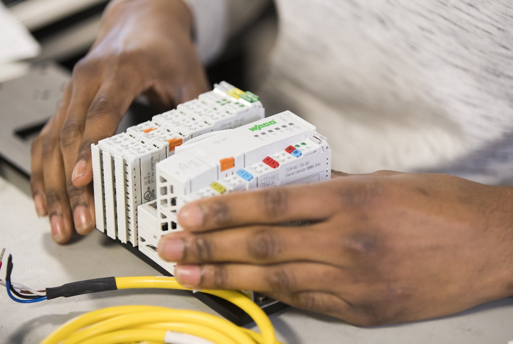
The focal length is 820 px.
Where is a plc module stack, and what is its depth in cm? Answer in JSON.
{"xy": [200, 169], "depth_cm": 37.2}
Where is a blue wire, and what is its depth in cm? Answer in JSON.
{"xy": [20, 300], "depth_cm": 40.1}
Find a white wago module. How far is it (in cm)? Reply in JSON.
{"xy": [233, 169], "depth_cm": 38.1}
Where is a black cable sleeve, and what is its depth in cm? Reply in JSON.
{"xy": [82, 287], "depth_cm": 40.2}
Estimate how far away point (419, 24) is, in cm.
49.8
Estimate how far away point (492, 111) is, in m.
0.474
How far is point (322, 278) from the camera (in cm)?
36.8
